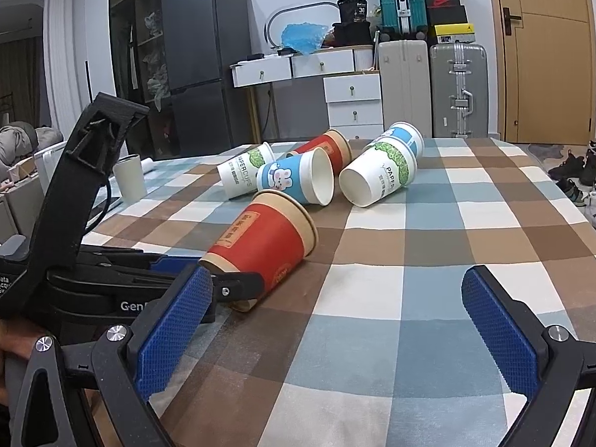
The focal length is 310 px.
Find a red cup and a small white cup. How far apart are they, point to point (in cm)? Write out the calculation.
Red cup: at (274, 234), depth ~ 22.8 cm
Small white cup: at (385, 166), depth ~ 36.5 cm
Offset across the image ~ 12.2 cm
Depth offset = 36.5 - 22.8 = 13.7 cm
Total distance = sqrt(offset across the image**2 + depth offset**2) = sqrt(12.2**2 + 13.7**2) = 18.3 cm
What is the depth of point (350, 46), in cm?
174.2
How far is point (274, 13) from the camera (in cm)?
212.3
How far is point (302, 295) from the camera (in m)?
0.24
